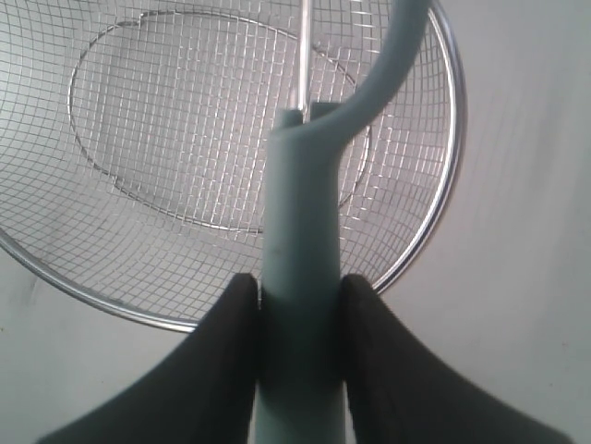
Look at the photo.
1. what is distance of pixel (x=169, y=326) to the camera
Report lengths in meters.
It's 0.222 m away.
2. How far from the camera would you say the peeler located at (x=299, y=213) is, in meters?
Approximately 0.101 m.
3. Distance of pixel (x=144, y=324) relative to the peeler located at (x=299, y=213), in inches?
It's about 6.2 in.
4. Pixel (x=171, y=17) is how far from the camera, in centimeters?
That's 29.0 cm.
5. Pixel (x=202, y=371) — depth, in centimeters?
It's roughly 7.6 cm from the lens.
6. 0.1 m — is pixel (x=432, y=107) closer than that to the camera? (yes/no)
No.
